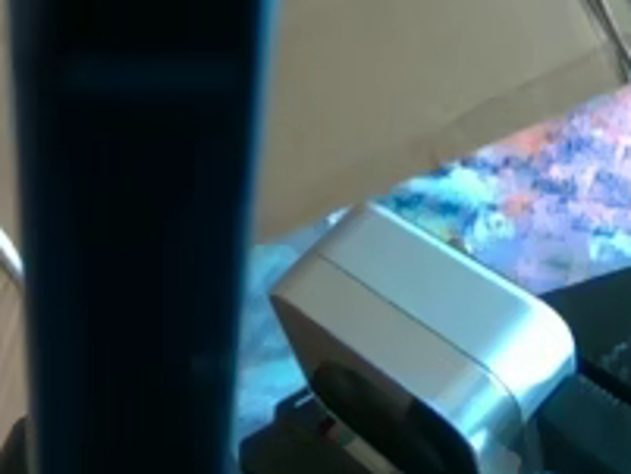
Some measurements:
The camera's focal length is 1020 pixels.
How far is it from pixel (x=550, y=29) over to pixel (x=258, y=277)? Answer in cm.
~39.9 cm.
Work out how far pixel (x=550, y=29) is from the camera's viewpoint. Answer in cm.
~101.4 cm.
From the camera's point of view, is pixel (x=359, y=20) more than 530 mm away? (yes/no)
Yes.
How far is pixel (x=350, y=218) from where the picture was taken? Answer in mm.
~171 mm.
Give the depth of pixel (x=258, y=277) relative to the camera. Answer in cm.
~114.3 cm.
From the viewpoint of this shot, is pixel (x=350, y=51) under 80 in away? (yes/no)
Yes.
